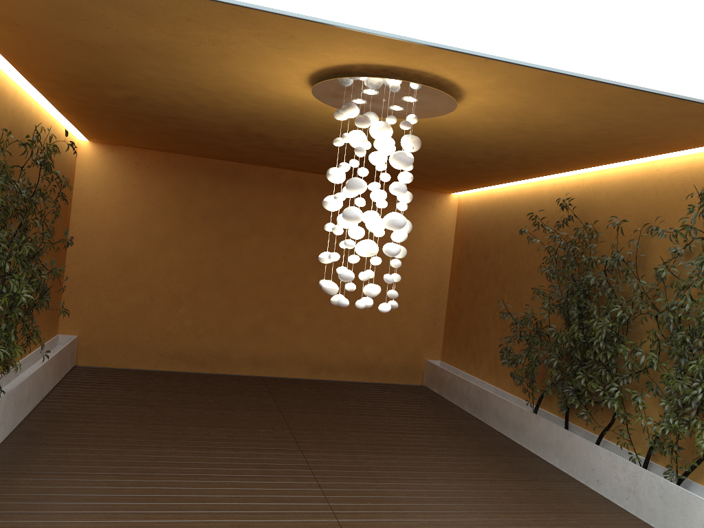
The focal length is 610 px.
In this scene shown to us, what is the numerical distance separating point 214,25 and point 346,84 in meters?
0.95

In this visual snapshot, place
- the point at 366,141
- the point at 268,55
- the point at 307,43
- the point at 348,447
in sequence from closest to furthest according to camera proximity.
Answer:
the point at 307,43 < the point at 268,55 < the point at 366,141 < the point at 348,447

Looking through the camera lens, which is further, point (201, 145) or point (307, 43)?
point (201, 145)

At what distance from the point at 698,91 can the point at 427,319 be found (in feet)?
20.0

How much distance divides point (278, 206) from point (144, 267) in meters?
2.03

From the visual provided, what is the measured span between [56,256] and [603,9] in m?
6.59

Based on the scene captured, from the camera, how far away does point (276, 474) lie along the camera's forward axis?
496cm

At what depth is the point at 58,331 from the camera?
8.09m

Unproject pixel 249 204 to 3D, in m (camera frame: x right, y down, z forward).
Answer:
(-1.45, -0.85, 8.67)

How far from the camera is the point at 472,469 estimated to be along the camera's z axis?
18.4ft

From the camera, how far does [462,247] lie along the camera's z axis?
917 centimetres

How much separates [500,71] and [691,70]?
1194 millimetres

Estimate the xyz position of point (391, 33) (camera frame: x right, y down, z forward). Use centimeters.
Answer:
(21, -121, 319)

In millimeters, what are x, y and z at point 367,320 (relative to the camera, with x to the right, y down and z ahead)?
(233, 843, 9177)

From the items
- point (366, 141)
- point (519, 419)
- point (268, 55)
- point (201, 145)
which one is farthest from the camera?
point (201, 145)

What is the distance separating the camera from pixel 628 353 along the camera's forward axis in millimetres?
5162

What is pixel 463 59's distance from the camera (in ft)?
11.2

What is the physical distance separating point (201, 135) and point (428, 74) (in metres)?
3.71

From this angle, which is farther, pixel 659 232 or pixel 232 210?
pixel 232 210

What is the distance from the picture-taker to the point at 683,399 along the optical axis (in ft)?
14.9

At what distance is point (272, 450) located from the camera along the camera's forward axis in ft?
18.2

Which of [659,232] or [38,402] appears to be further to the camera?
[38,402]

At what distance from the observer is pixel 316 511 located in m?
4.33
